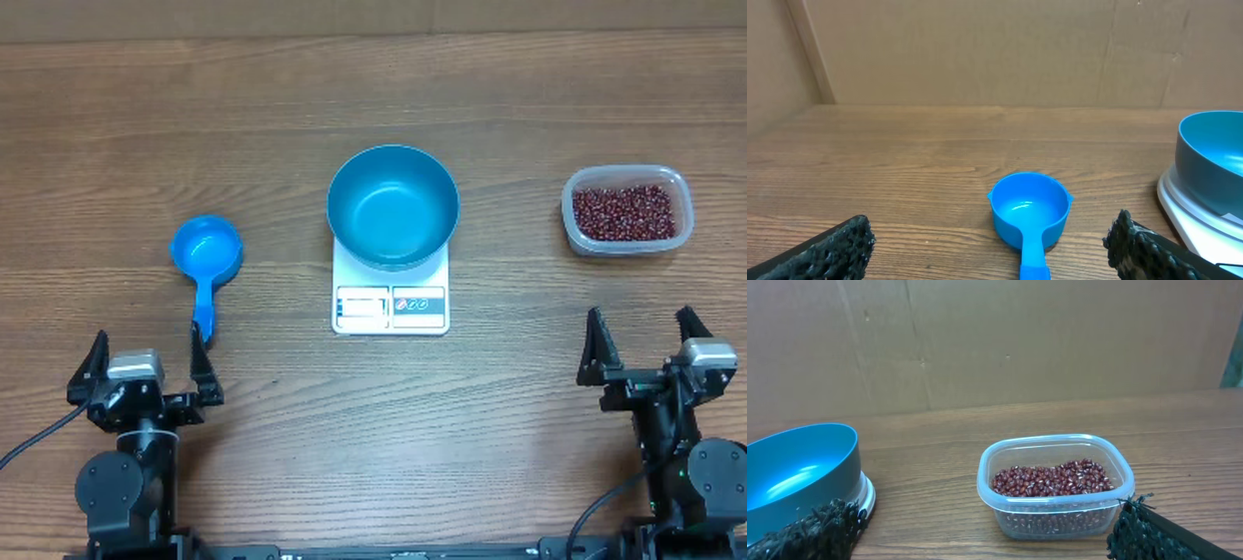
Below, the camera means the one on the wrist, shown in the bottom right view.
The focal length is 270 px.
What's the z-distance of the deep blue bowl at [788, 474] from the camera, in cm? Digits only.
36.1
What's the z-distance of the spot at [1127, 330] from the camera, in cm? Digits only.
55.5
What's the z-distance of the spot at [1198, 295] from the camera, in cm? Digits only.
52.0
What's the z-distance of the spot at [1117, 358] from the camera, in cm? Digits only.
58.1
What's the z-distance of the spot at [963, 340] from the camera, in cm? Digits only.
57.1
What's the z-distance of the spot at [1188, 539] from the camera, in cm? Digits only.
6.8
